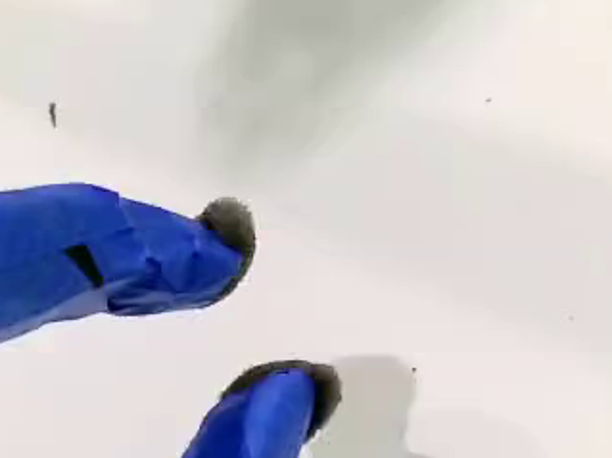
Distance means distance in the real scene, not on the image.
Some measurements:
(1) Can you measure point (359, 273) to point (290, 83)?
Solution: 5.1 centimetres
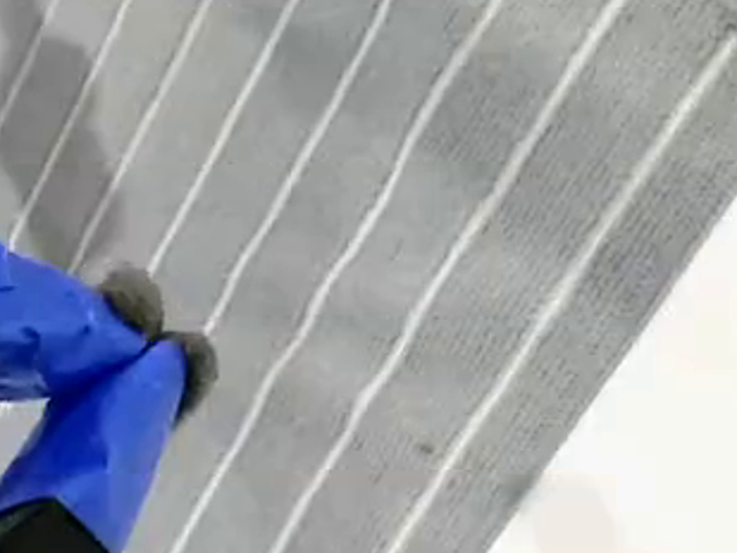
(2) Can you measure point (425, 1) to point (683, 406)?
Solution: 10.2 centimetres
